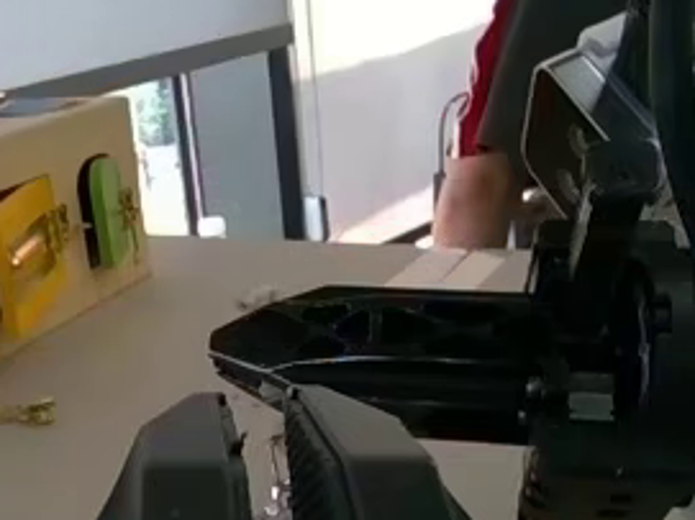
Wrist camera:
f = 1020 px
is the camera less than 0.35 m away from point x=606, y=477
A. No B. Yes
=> B.
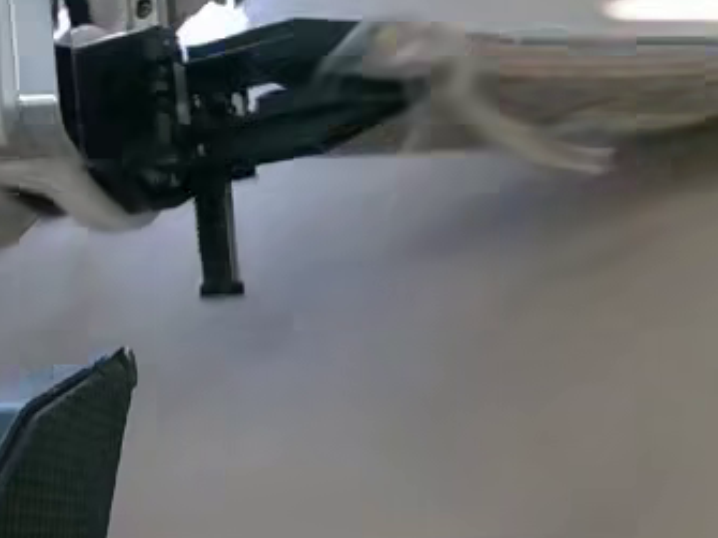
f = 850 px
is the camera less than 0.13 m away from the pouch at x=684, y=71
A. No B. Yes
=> A.
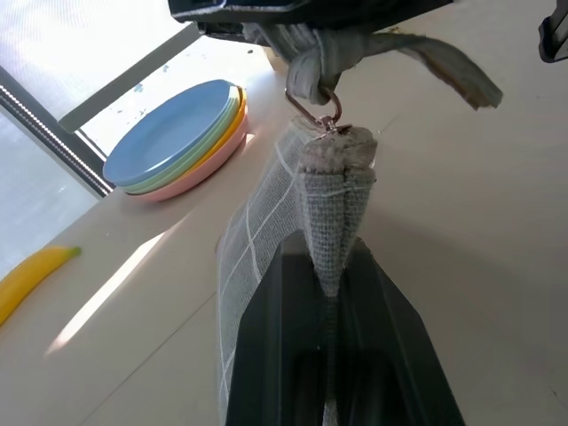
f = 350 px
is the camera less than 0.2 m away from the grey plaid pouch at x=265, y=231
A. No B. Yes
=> B.
